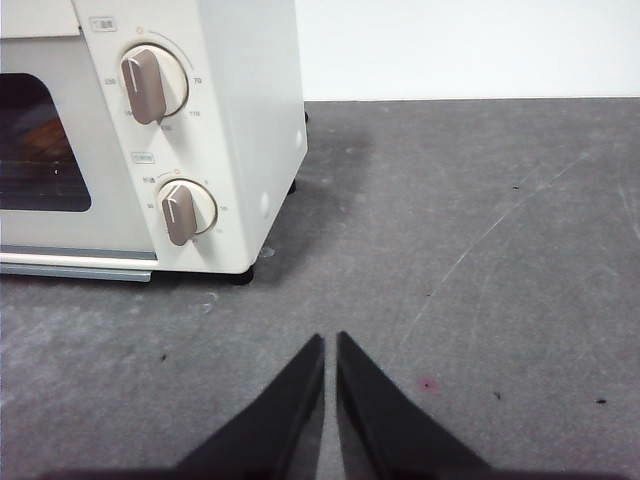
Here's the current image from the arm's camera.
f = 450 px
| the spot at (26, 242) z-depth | 31.7cm |
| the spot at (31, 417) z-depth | 24.4cm |
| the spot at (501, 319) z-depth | 28.8cm |
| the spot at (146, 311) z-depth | 31.2cm |
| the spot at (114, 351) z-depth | 28.2cm |
